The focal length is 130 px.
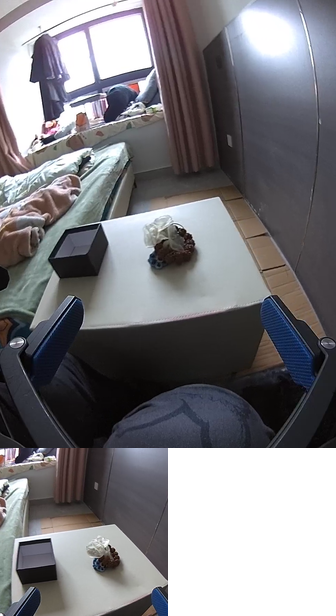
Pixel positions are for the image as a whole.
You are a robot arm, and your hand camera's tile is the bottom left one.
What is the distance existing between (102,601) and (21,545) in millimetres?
283

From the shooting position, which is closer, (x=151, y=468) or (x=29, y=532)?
(x=151, y=468)

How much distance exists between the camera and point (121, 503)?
1118 mm

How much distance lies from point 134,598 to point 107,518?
1.16 metres

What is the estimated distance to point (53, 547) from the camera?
455mm

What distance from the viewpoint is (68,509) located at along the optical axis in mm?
1821

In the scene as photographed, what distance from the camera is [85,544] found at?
1.563 ft

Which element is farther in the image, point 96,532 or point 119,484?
point 119,484

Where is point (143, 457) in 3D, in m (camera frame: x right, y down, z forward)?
(0.404, -0.555, 0.781)

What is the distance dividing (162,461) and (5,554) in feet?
3.07

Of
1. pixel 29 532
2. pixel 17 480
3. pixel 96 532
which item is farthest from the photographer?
pixel 17 480

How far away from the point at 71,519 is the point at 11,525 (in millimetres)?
1025

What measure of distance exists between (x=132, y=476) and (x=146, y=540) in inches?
19.98

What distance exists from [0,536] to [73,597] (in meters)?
0.40

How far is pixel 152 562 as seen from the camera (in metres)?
0.82

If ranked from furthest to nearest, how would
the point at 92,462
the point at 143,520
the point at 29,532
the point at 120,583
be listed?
the point at 92,462, the point at 29,532, the point at 143,520, the point at 120,583

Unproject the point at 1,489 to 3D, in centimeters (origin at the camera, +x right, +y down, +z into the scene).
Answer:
(-63.5, -34.3, 83.9)

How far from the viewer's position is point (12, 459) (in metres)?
1.93

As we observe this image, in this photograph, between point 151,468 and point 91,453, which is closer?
point 151,468

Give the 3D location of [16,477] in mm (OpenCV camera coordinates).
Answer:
(-936, -770, 1562)

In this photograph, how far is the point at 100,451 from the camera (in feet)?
4.41

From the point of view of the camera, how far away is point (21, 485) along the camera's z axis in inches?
48.63

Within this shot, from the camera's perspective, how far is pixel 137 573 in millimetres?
365
